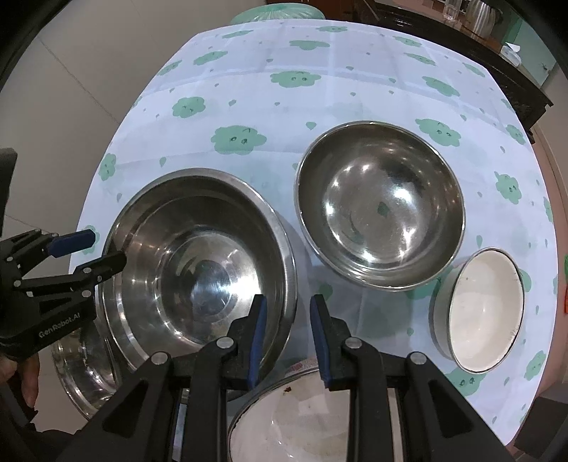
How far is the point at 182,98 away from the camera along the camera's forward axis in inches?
9.97

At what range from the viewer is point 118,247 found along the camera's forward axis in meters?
0.154

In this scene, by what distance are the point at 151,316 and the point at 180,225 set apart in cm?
9.2

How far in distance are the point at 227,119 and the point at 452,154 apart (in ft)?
0.907

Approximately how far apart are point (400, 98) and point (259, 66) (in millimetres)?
211

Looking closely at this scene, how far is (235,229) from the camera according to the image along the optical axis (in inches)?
6.94

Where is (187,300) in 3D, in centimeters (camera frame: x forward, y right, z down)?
(18.2, -9.2, 5.1)

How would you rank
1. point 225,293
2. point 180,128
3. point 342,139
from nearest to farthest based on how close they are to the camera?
point 342,139
point 225,293
point 180,128

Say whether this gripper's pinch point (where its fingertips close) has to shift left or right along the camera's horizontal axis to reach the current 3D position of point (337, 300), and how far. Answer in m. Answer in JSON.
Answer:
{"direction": "right", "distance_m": 0.041}

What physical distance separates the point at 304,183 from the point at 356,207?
1.88 inches

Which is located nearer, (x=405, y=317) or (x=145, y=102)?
(x=405, y=317)

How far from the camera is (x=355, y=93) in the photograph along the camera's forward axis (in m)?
0.217

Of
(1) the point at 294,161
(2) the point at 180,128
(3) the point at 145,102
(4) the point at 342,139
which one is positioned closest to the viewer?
(4) the point at 342,139

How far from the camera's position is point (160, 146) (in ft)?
0.768

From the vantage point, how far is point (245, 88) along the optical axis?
23.8cm

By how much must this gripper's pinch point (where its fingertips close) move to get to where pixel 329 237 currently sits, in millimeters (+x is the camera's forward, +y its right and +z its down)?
(14, 28, -41)

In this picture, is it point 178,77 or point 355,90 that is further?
point 178,77

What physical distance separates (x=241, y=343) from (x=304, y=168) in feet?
0.376

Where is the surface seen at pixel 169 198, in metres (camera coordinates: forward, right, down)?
(0.164, -0.100, -0.040)

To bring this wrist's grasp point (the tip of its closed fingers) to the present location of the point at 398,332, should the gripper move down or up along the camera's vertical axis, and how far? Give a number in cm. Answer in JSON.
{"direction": "down", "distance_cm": 3.9}

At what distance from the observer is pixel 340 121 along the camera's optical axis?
0.686 feet

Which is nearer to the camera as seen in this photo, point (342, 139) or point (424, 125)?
point (342, 139)

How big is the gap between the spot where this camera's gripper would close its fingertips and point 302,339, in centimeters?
6.1

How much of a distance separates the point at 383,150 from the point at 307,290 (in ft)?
0.428

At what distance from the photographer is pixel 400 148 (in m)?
0.143

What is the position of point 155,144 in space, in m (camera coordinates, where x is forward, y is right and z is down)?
(0.237, -0.180, -0.138)

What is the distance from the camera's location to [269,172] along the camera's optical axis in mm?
204
